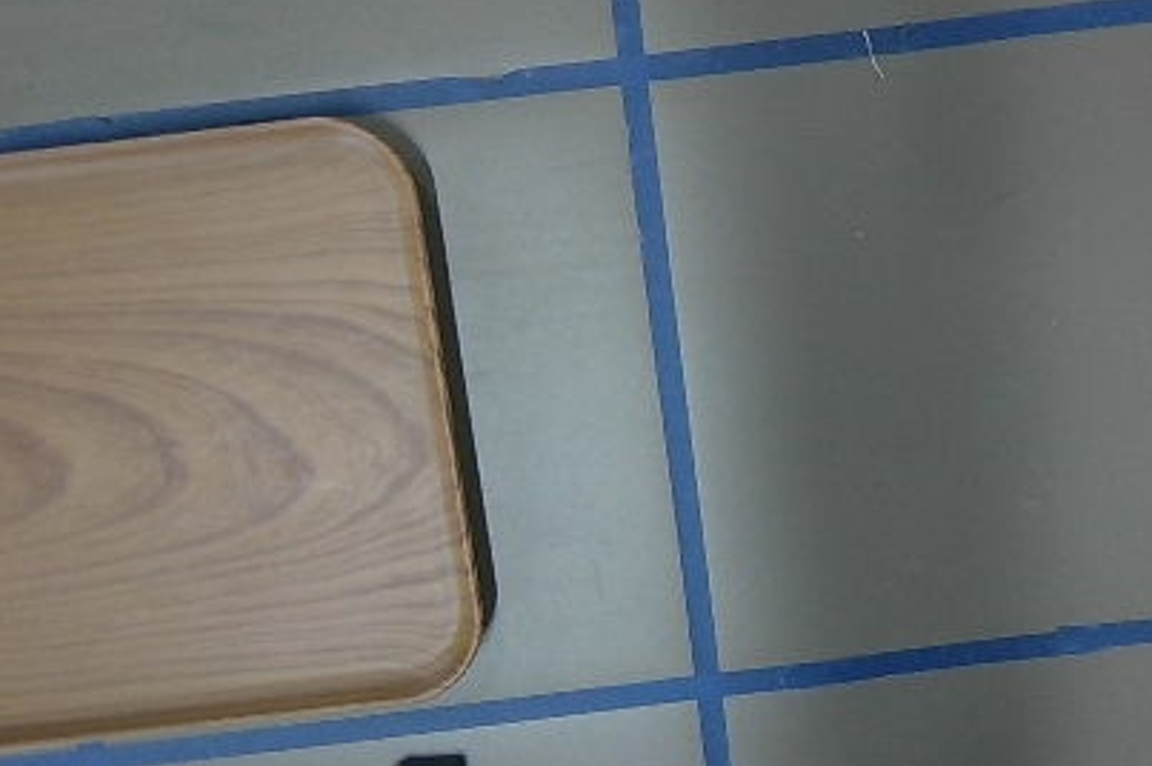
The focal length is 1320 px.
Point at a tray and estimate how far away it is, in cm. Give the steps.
Location: (155, 490)
Edges: (99, 147), (166, 723)
Apparent size = √((166 − 99)² + (723 − 147)²) = 580 px
True size ≈ 22.2 cm
Depth = focal length × true size / apparent size = 1320 × 22.2 / 580 = 50.5 cm
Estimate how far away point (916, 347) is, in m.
0.499
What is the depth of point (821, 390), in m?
0.500
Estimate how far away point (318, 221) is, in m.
0.483
